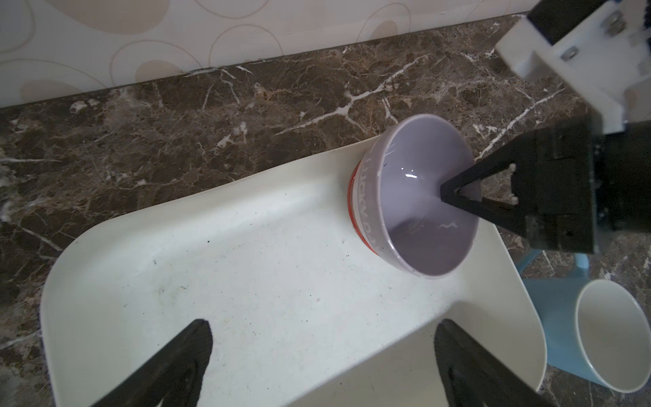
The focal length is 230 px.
Determine the axial distance between the fingertips and the light blue mug.
=> 0.091 m
Tell me the sideways distance I'd have to cover to line up with the light blue mug.
=> Right by 0.273 m
